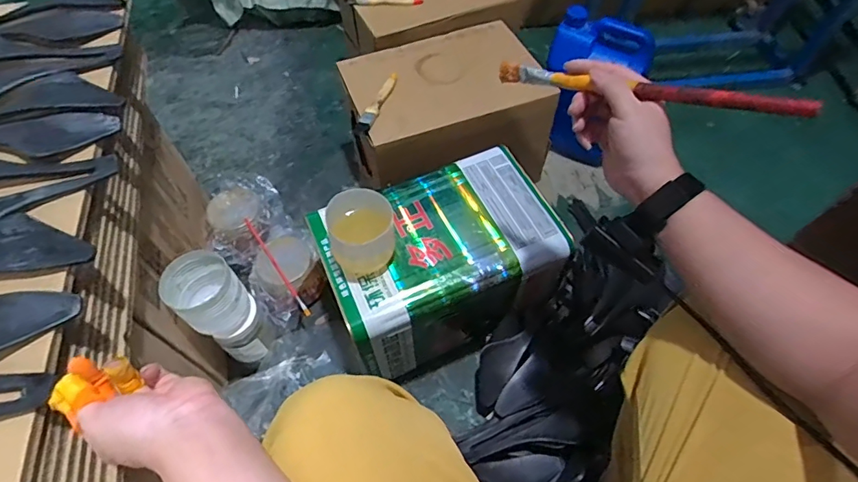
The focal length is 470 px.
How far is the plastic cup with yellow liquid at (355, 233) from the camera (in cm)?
64.0
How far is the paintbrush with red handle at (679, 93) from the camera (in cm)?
42.3
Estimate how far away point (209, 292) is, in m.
0.648
